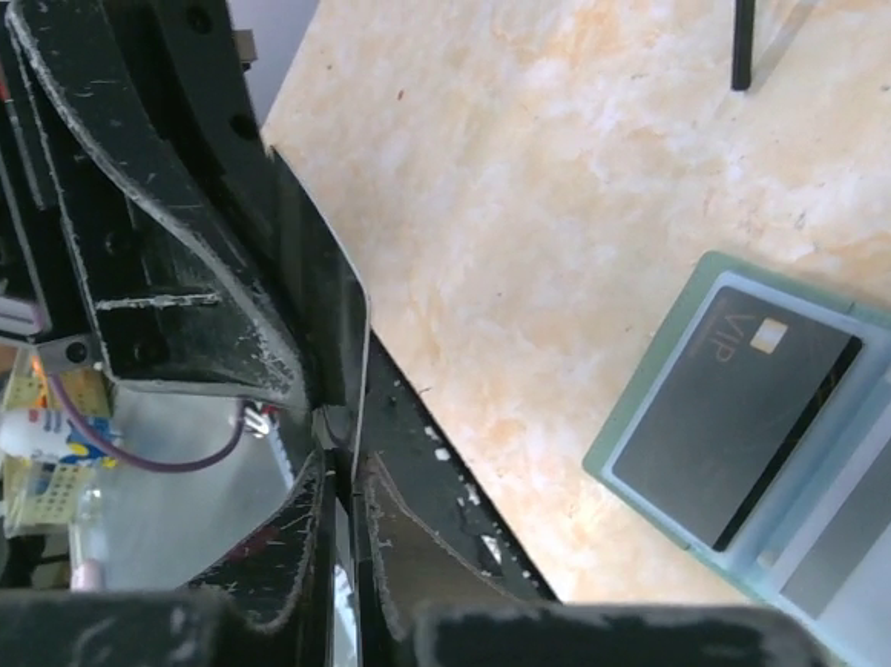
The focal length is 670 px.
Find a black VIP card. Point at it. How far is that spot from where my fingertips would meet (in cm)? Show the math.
Where the fingertips would meet: at (349, 464), depth ≈ 14.9 cm
Black VIP card: at (761, 364), depth ≈ 23.2 cm
Forward = object depth − fingertip depth = 23.2 − 14.9 = 8.3 cm
Right of the fingertips ≈ 14.3 cm
Down from the fingertips ≈ -2.3 cm
Distance = √(forward² + right² + down²) = √(8.3² + 14.3² + (-2.3)²) = 16.7 cm
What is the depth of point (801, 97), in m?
0.248
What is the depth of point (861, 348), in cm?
21.0
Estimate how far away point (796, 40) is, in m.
0.254
